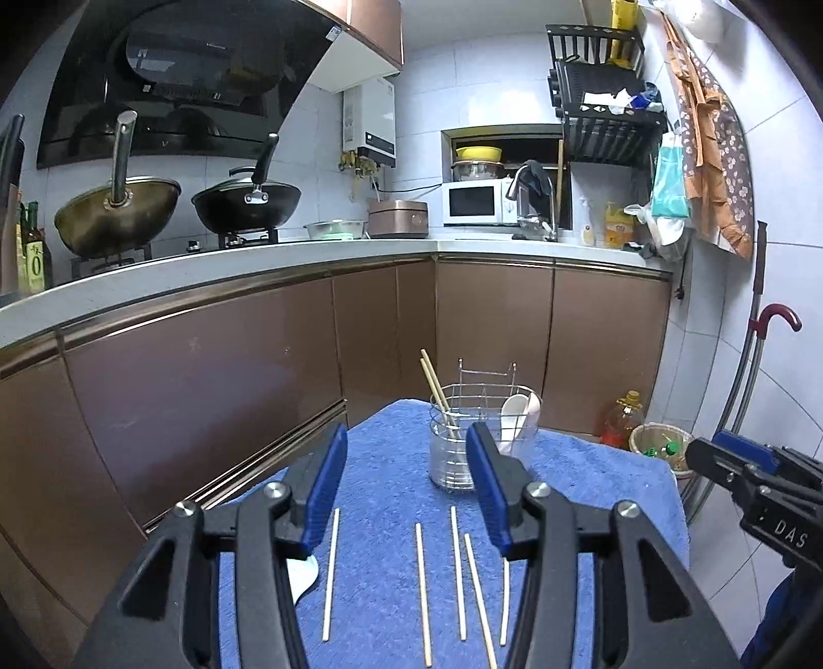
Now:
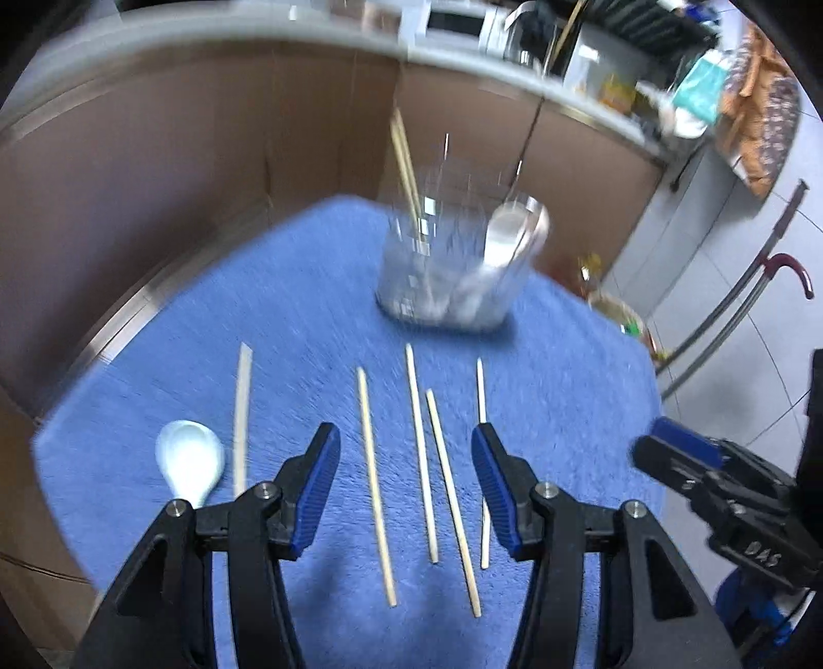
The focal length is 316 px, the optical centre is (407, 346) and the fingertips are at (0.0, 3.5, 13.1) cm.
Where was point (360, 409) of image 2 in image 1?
[416, 547]
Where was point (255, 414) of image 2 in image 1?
[342, 550]
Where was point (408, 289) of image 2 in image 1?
[448, 467]
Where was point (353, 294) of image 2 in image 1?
[412, 474]
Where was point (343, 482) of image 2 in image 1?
[402, 591]
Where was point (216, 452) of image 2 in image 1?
[314, 568]
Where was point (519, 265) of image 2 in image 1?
[523, 437]
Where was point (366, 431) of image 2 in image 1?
[419, 560]
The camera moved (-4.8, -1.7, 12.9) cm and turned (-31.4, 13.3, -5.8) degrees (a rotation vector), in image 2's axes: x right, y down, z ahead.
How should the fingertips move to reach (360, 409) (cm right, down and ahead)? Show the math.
Same point in image 1: (416, 547)
Lens distortion: too large to triangulate
Depth by eye ≈ 25.0 cm
Right of the camera = (x − centre x) × depth ÷ focal length = (360 − 407) × 25.0 ÷ 316 = -3.7 cm
Down from the camera = (y − centre y) × depth ÷ focal length = (409 − 346) × 25.0 ÷ 316 = 5.0 cm
Offset = (right, down, depth) − fingertips = (-3.7, 5.0, 25.0) − (0.0, 3.5, 13.1) = (-3.7, 1.5, 11.9) cm
Between the fingers? no
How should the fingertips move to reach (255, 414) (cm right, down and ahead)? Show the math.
Same point in image 1: (342, 550)
Lens distortion: too large to triangulate
Depth by eye ≈ 22.6 cm
Right of the camera ≈ -12.1 cm
Down from the camera ≈ 5.3 cm
Offset = (right, down, depth) − fingertips = (-12.1, 5.3, 22.6) − (0.0, 3.5, 13.1) = (-12.1, 1.8, 9.5) cm
Between the fingers? no
